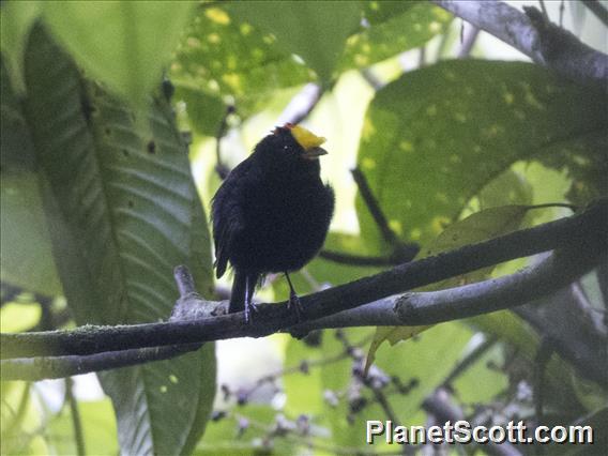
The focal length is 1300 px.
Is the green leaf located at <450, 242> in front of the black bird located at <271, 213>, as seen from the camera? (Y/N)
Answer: Y
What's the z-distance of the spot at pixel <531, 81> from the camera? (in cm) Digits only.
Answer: 60.8
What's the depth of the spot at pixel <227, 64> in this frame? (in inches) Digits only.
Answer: 26.0
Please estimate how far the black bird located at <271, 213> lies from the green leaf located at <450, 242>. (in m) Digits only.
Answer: 0.117
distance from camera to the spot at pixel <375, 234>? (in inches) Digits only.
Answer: 25.1
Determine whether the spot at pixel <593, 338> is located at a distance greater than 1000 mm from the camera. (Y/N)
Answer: N
